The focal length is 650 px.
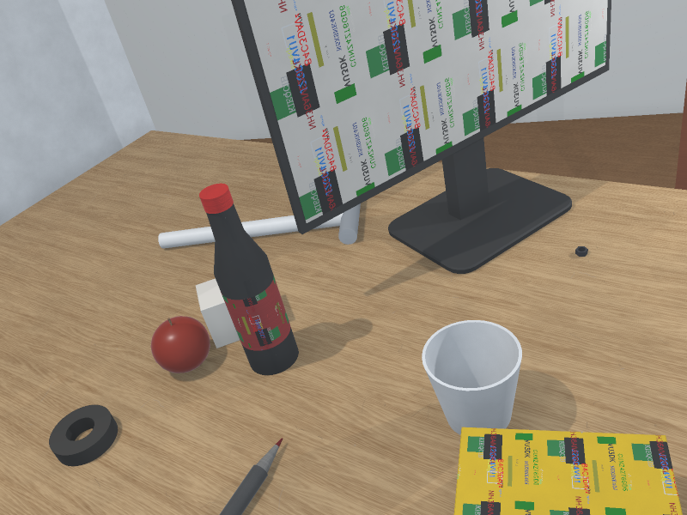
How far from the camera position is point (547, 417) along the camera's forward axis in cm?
62.5

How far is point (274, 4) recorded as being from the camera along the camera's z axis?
623 millimetres

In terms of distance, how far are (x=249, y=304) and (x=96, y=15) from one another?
91.2 centimetres

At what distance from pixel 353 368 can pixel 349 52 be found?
0.346 meters

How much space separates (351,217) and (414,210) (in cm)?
9.3

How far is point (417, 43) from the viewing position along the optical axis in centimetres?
73.5

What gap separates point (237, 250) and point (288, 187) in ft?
0.329

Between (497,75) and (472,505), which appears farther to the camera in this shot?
(497,75)

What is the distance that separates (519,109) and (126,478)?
0.660 meters

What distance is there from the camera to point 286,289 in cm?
87.7

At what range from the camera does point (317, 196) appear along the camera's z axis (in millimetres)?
742

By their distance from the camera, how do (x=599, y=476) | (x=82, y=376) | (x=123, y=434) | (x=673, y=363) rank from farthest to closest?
(x=82, y=376) > (x=123, y=434) > (x=673, y=363) > (x=599, y=476)

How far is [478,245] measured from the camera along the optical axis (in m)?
0.852

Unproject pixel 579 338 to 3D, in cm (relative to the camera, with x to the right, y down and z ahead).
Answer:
(25.4, 8.8, 69.9)

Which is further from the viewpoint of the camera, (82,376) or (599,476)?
(82,376)

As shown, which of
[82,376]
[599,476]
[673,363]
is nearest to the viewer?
[599,476]

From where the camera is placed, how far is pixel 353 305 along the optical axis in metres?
0.820

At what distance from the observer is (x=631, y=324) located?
70.0cm

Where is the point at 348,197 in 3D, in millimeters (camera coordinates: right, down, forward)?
(6, -71, 768)

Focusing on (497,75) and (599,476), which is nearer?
(599,476)

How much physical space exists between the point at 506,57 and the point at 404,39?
0.169 meters

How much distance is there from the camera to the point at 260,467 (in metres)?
0.626

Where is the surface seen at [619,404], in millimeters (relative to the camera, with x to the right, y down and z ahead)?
(264, 141, 620)
